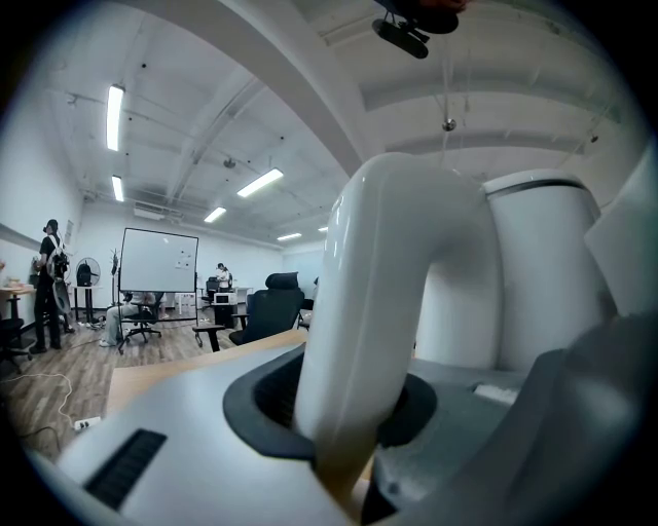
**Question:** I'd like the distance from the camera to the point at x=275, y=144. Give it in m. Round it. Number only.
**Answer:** 2.57

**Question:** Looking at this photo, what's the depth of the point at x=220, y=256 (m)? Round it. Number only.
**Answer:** 5.31

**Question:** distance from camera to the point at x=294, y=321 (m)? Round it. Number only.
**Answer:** 1.13

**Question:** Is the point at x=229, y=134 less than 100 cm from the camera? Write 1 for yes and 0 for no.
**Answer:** 0

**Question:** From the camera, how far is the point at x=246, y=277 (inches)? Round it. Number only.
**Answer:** 238

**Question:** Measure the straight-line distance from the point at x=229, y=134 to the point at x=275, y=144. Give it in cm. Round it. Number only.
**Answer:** 90

